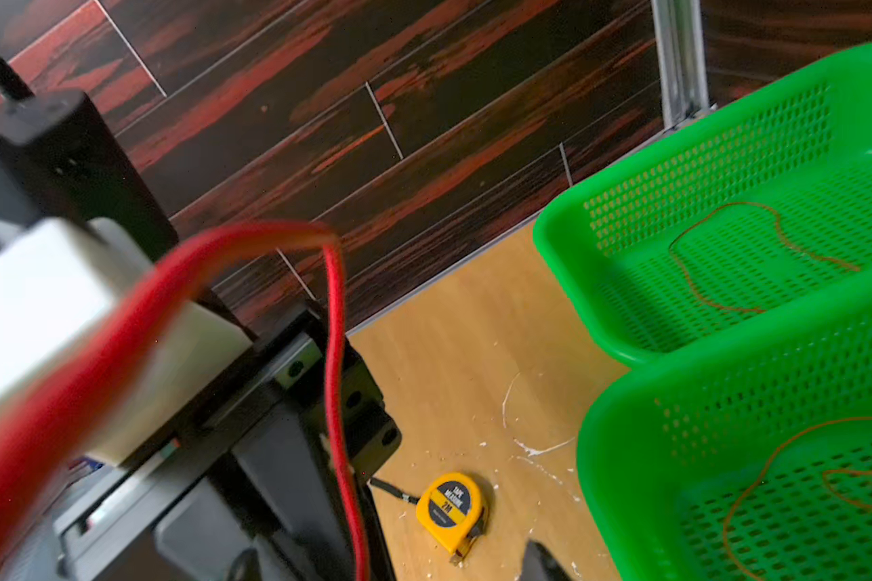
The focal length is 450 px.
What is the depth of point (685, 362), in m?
0.296
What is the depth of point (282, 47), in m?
0.576
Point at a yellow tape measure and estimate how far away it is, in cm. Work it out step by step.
Position in the image: (450, 507)
Edges: (432, 533), (481, 493)
Span in pixels = √((481 - 432)² + (533 - 493)²) = 63 px
Physical span ≈ 5.4 cm
Depth = focal length · physical span / span in pixels = 450 · 5.4 / 63 = 38.6 cm
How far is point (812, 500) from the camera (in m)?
0.293
